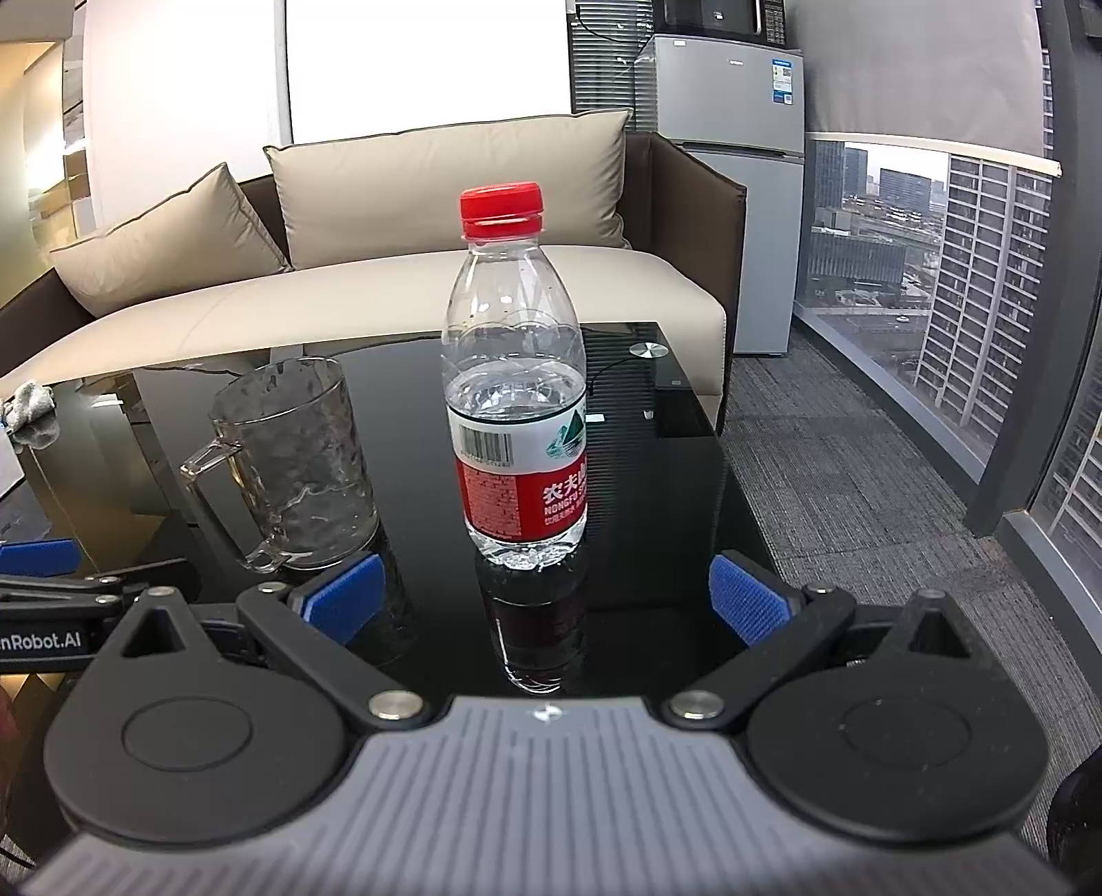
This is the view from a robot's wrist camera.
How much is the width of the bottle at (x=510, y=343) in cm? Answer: about 6.2 centimeters
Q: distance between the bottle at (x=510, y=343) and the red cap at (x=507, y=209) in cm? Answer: about 5.5 centimeters
